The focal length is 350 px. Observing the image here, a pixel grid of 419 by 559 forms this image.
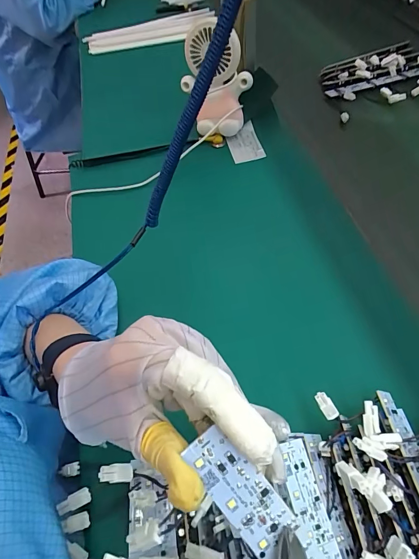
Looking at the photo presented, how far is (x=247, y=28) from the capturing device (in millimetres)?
482

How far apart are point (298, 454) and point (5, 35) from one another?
147.2 cm

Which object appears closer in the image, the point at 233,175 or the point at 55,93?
the point at 233,175

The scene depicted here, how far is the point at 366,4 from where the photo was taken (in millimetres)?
825

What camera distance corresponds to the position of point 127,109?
4.240 feet

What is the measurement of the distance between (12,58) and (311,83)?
3.598 feet

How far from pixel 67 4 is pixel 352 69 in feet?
3.730

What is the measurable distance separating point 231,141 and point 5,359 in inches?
17.86

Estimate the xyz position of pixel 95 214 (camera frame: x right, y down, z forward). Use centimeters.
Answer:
(-19.5, -11.1, 59.2)

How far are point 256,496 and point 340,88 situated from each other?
0.672m

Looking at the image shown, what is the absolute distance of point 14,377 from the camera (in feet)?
0.982

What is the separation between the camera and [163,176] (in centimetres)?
25.2

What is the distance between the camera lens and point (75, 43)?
108.1 cm

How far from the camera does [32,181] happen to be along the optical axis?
1.839 metres

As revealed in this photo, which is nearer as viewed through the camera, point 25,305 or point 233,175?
point 25,305

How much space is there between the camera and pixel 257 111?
1.794 feet

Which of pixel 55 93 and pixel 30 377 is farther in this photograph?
pixel 55 93

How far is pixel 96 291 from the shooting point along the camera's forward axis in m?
0.352

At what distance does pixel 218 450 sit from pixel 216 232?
21.95 inches

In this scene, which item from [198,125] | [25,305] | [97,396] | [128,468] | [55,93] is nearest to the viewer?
[97,396]

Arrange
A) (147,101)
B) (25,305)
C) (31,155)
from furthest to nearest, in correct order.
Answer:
(31,155)
(147,101)
(25,305)

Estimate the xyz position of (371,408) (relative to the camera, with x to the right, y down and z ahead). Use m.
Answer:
(0.124, 0.098, 0.264)

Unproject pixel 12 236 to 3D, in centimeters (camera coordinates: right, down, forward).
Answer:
(-102.4, -22.5, 180.2)
